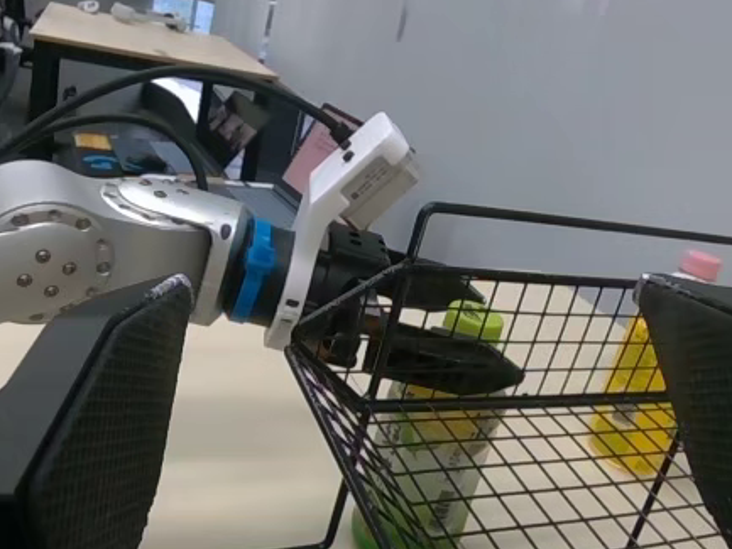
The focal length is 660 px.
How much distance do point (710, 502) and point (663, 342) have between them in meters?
0.02

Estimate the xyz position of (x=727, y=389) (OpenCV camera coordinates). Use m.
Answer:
(0.043, 0.014, 0.080)

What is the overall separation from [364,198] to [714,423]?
0.20 metres

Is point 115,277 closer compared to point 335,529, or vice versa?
point 115,277

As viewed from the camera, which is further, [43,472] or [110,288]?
[110,288]

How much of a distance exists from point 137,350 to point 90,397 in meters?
0.01

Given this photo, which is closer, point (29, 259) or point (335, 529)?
point (29, 259)

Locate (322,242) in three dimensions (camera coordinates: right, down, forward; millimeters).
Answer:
(-19, -14, 285)

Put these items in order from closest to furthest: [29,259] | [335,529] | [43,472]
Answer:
[43,472] < [29,259] < [335,529]

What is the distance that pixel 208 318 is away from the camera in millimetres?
290

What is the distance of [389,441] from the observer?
31.2 centimetres

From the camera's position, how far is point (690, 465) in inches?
3.60

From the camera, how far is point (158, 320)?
0.281 ft

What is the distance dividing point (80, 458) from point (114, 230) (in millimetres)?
203

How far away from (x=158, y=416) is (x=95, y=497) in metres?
0.02

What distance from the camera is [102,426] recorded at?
0.227 ft

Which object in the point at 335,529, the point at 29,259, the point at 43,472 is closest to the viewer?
the point at 43,472

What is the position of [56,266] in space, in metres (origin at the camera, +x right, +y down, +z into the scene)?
(-0.115, -0.003, 0.246)

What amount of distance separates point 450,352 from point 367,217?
73 mm

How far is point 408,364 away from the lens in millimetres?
293

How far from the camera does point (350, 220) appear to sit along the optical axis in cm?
28.6

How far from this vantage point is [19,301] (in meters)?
0.25

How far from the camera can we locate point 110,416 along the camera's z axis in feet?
0.23
